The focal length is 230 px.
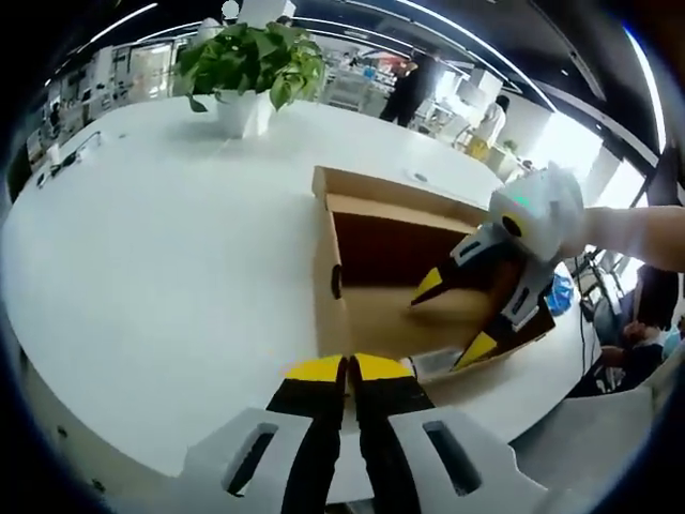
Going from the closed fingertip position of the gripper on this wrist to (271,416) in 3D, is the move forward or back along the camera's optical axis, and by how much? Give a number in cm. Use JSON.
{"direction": "back", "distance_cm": 6.9}

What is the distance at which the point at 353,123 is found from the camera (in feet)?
2.456

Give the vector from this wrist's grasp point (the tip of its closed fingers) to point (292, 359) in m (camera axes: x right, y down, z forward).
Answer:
(-0.052, 0.047, 0.067)

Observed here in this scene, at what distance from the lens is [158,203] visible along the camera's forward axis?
0.252 metres

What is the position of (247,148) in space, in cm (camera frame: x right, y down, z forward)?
(-22.6, -23.5, 42.1)

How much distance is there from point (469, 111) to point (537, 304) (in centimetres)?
417.0

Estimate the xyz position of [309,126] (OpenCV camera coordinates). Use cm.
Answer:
(-12.4, -38.9, 60.0)

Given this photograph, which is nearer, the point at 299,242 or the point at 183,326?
the point at 183,326

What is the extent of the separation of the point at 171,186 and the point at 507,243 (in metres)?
0.483

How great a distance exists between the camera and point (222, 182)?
324 millimetres

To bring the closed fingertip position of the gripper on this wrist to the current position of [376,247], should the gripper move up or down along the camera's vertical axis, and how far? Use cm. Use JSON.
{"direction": "up", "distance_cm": 5.9}

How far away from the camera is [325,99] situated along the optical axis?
2.490m

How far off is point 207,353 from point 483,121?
3057 millimetres

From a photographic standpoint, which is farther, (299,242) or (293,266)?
(299,242)

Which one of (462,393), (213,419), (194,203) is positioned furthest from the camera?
(194,203)

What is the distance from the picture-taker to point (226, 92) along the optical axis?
0.324m

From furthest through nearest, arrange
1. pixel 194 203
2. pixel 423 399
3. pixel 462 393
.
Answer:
pixel 194 203
pixel 462 393
pixel 423 399

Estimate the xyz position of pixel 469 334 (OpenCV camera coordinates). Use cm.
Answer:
(16.1, 10.7, 26.3)

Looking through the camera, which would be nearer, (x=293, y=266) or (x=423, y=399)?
(x=423, y=399)

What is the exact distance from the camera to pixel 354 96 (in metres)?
2.479

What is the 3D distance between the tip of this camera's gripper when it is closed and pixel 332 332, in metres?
0.039

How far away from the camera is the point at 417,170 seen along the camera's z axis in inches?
23.21

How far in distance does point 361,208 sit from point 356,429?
0.291 m

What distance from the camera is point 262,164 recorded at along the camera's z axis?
0.391 meters

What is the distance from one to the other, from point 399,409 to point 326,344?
0.126m

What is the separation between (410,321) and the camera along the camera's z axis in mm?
253

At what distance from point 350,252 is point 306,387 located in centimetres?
18.0
